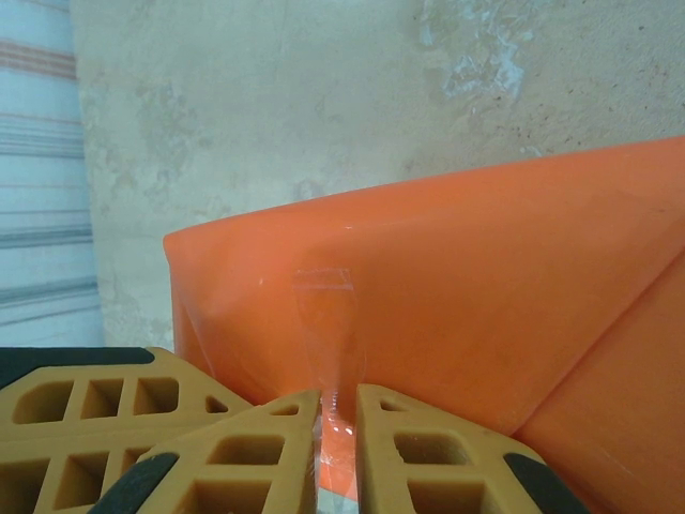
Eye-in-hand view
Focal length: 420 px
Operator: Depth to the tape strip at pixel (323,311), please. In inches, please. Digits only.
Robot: 3.6
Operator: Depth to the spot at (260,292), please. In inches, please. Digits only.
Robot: 4.1
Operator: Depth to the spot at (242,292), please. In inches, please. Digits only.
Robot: 4.3
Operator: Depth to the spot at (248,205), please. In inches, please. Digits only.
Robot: 13.6
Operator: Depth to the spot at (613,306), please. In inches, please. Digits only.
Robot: 2.3
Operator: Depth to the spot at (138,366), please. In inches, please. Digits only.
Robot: 4.3
